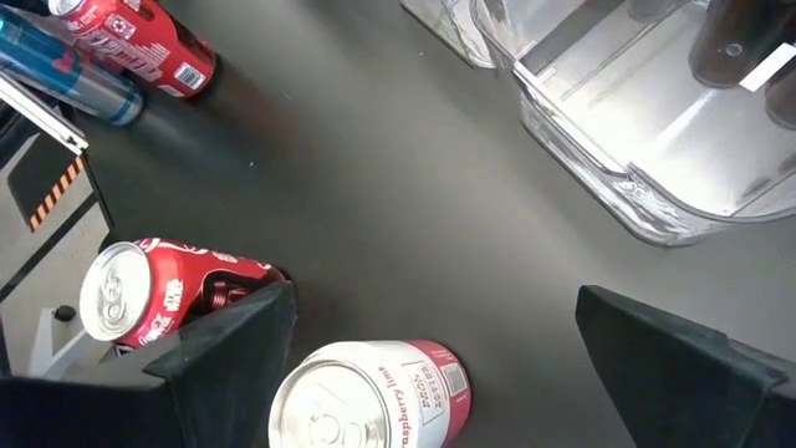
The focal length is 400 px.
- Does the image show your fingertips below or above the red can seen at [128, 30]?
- The fingertips appear below the red can seen at [128, 30] in the image.
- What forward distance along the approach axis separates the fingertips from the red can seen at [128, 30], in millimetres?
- It's 279 mm.
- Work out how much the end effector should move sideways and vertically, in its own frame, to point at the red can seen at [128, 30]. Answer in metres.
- It's 0.240 m to the left and 0.094 m up.
